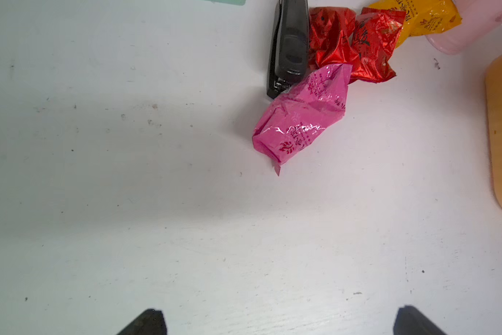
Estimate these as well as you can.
Measuring each object's horizontal distance from the right edge of the image, which is closer, the yellow packet at (427, 3) or the pink packet at (306, 109)? the yellow packet
To avoid crossing, the arm entering from the image's left edge should take which object, the yellow packet at (427, 3) or the black stapler at (289, 43)? the black stapler
